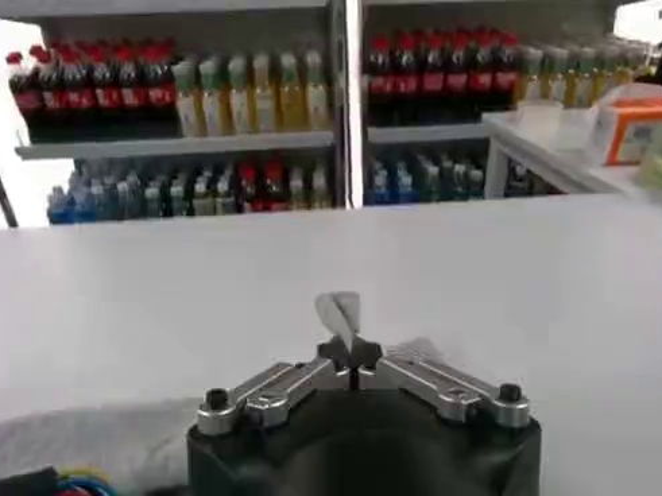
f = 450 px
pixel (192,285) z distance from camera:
43 cm
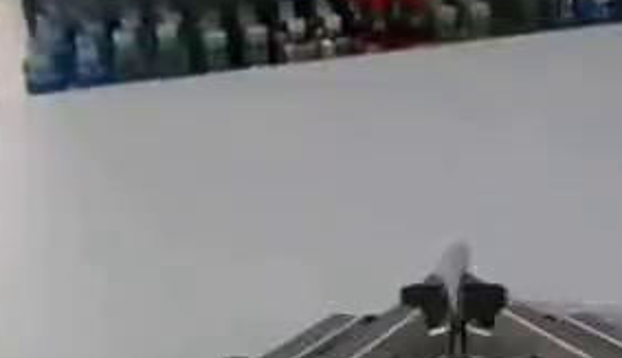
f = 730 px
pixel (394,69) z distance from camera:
53 cm
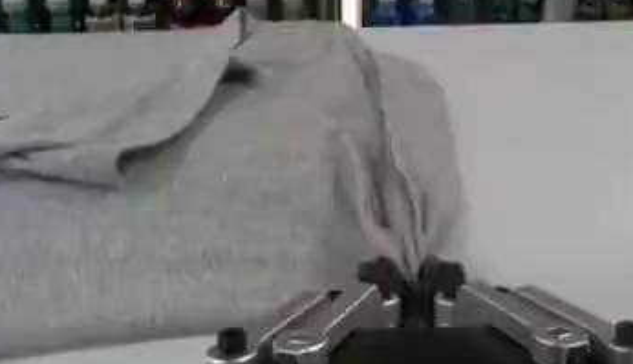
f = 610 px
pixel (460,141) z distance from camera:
29 cm
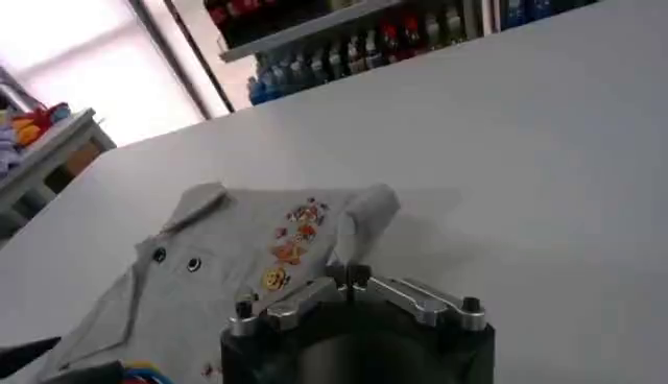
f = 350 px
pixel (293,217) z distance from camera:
34 cm
